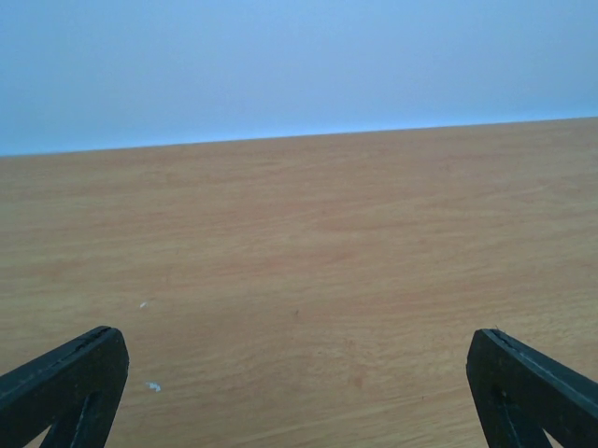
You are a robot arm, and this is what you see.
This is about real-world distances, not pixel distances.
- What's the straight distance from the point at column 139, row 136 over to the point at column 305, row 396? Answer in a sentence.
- The distance is about 39.0 cm.
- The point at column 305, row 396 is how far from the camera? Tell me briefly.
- About 19.3 cm.
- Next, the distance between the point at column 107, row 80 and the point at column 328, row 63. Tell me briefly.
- 26.0 cm
